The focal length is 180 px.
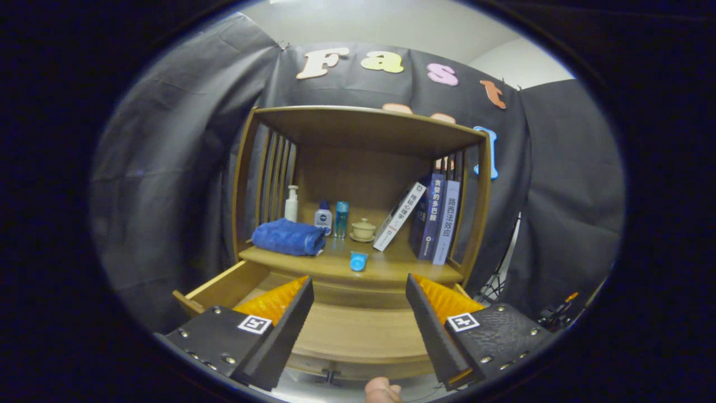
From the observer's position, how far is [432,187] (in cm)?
45.2

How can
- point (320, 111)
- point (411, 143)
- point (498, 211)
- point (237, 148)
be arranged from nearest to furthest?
point (320, 111) < point (411, 143) < point (237, 148) < point (498, 211)

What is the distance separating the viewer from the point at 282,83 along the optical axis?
2.356ft

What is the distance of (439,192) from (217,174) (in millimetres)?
858

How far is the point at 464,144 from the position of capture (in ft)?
1.345

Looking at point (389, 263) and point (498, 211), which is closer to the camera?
point (389, 263)

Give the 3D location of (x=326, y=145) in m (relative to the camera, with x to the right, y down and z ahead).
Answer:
(-0.131, -0.261, 0.619)

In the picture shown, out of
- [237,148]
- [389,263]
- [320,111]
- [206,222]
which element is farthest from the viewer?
[237,148]

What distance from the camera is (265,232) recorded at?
1.314ft

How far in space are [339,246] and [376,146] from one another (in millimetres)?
387

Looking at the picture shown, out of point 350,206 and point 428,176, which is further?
point 350,206

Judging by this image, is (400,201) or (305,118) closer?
(305,118)

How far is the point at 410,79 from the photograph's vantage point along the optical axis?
2.507ft

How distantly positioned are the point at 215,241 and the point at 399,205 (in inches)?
30.21

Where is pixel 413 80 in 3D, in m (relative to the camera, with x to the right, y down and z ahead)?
(0.289, -0.832, 0.762)

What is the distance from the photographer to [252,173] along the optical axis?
691 millimetres

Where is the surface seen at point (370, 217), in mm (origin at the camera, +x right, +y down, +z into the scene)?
(27, 36, 669)

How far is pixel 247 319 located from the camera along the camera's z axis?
0.062 metres

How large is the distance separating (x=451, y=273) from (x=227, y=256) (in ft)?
2.878

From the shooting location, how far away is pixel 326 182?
0.657m

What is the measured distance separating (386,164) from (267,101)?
2.418 ft

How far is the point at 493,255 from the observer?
2.545ft

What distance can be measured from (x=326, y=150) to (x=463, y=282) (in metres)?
0.650
